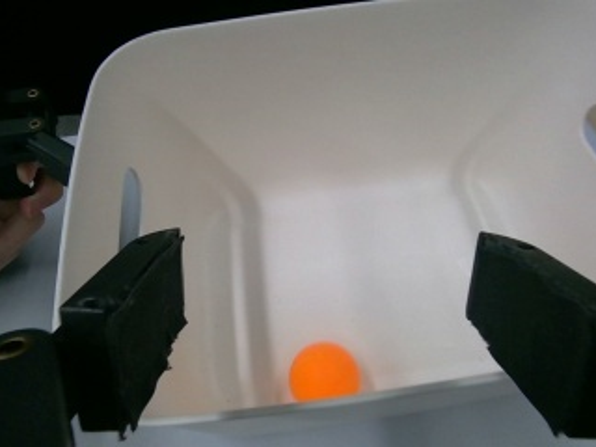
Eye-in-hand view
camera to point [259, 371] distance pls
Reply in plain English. Depth: 10.1 inches.
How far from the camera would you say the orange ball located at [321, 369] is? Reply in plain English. About 9.0 inches.
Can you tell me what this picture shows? A gripper with two dark jaws is over a white plastic bin holding a bright orange ball, with part of someone's hand visible at the left.
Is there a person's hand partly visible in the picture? Yes, at the left edge.
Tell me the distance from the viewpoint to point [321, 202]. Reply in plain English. 12.5 inches, roughly.
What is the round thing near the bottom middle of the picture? It's a bright orange ball.
